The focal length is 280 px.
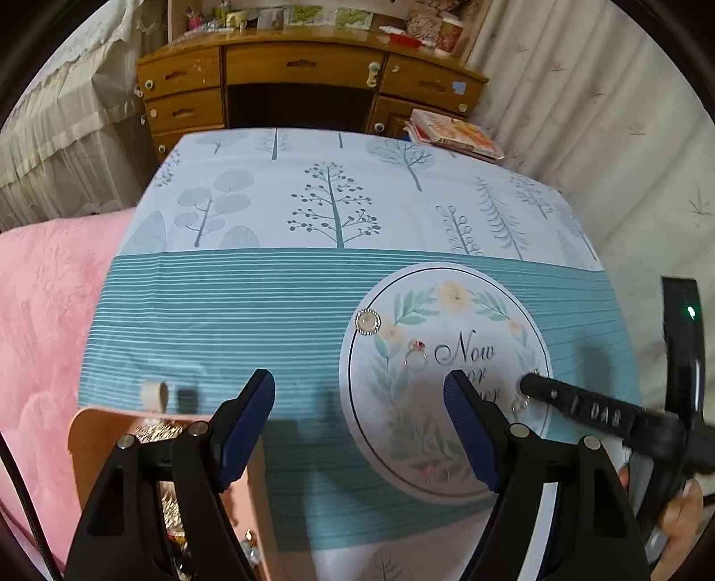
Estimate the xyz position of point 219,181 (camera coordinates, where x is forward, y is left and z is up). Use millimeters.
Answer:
(244, 144, 129)

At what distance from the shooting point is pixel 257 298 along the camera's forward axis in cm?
19.6

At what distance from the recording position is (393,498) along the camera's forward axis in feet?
0.49

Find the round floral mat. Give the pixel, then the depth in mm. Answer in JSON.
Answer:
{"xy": [428, 402], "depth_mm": 183}

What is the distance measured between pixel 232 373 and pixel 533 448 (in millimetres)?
173

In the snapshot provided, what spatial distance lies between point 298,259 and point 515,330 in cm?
20.6

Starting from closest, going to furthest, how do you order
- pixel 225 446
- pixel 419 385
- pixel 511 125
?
pixel 225 446 < pixel 419 385 < pixel 511 125

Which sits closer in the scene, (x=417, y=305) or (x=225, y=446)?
(x=225, y=446)

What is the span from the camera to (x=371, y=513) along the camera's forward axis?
0.14m

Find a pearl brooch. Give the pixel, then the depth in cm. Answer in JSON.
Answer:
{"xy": [368, 322], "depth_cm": 20.4}

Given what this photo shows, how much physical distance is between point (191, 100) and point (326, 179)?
0.83 metres

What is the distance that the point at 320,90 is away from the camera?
2.227 feet

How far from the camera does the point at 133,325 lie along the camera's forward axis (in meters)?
0.17

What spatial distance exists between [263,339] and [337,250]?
9.6cm

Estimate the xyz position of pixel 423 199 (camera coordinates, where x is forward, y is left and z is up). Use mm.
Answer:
(282, -75, 115)

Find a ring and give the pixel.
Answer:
(417,358)

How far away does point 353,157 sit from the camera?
0.29m

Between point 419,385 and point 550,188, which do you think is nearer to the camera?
point 419,385

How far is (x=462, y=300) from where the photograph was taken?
22.9 cm

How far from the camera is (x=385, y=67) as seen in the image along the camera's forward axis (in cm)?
60.0
